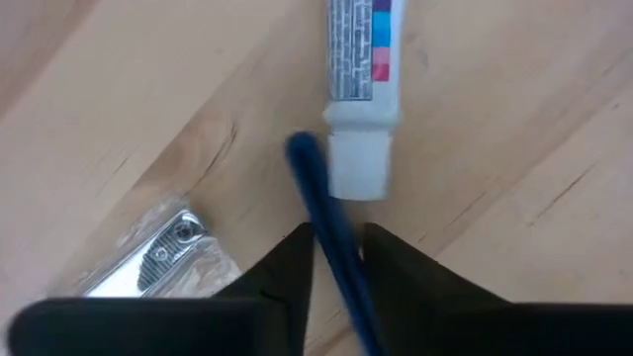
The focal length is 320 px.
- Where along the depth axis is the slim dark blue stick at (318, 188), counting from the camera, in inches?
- Approximately 4 inches.
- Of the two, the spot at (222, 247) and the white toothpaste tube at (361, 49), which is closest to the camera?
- Should be the white toothpaste tube at (361, 49).
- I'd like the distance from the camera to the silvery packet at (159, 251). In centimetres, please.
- Approximately 11 centimetres.
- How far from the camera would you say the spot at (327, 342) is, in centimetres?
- Maybe 12 centimetres.
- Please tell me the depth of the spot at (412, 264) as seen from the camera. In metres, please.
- Roughly 0.08 metres.
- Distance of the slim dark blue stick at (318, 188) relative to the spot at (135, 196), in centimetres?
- It's about 6 centimetres.
